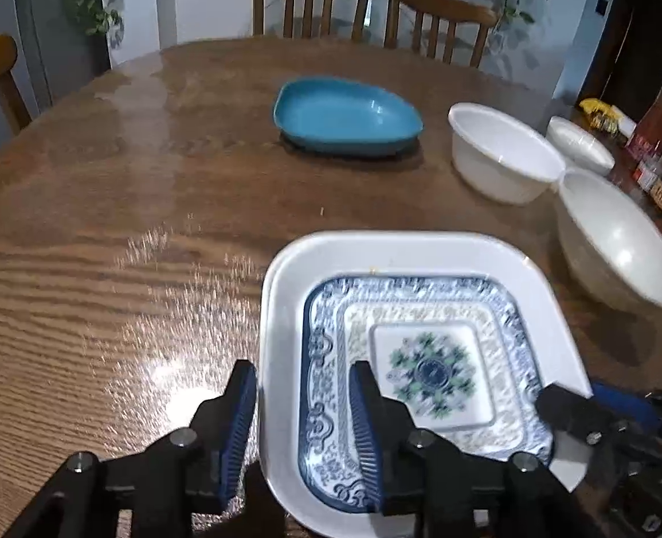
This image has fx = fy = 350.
How far would I have to move to get from the surface at (221, 142) to the surface at (567, 58) in a straight line? -> 175.9 centimetres
How far would I have to move to get from the surface at (504, 279) to the surface at (95, 46) in a straight line? -> 149.3 centimetres
How far would I have to move to get from the surface at (165, 148) to the surface at (333, 41) in a straight line? -> 45.7 centimetres
From where the camera sits, does the surface at (166, 222) lie nearer than the surface at (221, 142)? -> Yes
